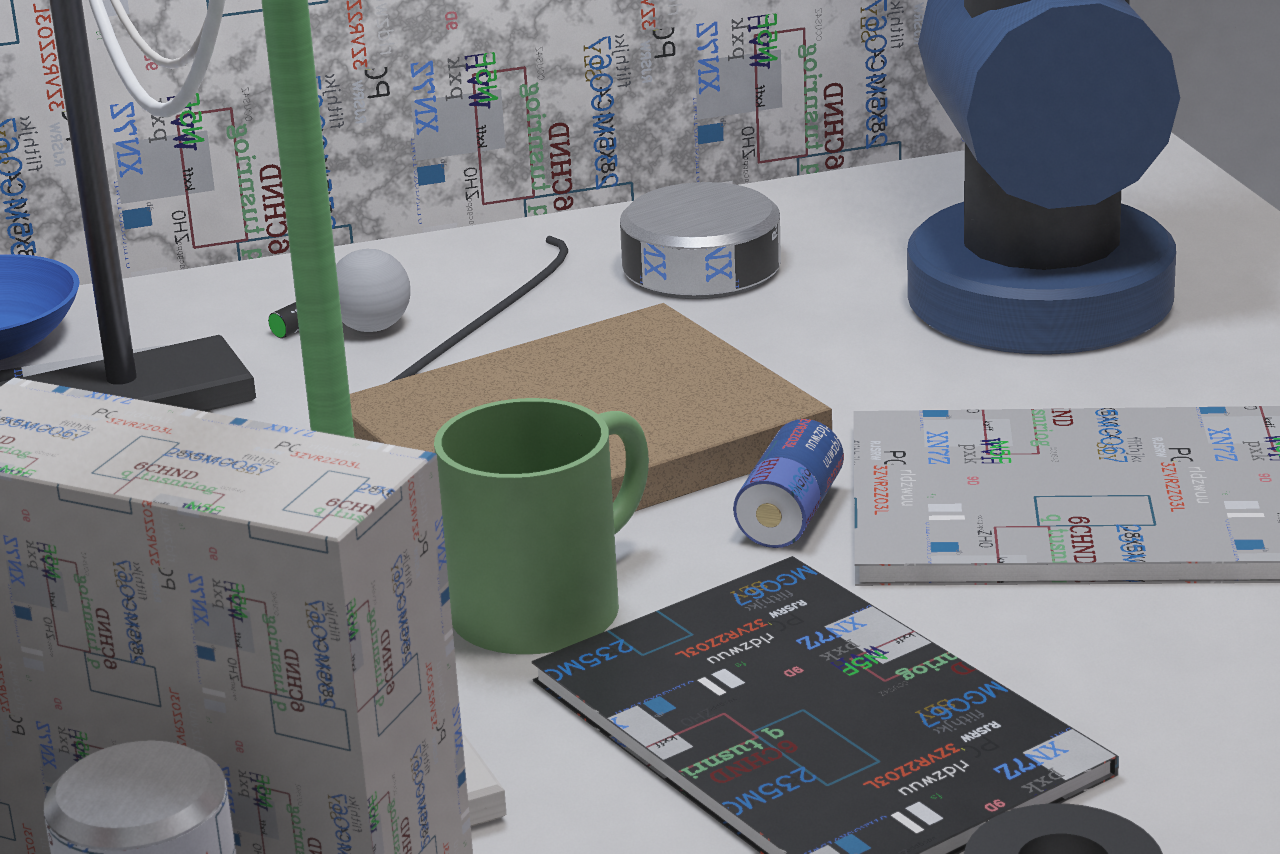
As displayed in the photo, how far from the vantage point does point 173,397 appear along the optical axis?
1304mm

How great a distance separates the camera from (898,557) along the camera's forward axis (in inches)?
44.73

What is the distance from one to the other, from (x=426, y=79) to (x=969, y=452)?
1.730 ft

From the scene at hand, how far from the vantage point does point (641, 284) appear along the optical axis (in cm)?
141.8

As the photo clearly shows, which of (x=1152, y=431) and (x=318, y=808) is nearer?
(x=318, y=808)

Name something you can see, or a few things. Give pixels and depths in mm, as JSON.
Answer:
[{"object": "mug", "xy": [534, 524], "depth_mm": 1074}, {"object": "book", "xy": [819, 719], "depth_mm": 1030}]

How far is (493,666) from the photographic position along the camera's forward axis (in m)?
1.094

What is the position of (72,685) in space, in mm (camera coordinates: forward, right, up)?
(858, -181, -82)

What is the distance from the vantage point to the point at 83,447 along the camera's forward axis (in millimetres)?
844

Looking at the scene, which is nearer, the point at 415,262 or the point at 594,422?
the point at 594,422

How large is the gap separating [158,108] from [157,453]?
0.288 m

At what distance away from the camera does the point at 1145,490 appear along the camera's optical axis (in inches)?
46.40

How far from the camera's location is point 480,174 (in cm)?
164.6

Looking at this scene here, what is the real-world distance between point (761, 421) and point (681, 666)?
0.639ft

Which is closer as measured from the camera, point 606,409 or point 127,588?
point 127,588

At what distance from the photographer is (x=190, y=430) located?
0.851 m

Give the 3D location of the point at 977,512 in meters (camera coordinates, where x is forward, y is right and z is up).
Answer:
(1.168, 0.146, -0.037)

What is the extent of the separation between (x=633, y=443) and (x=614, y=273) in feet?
1.025
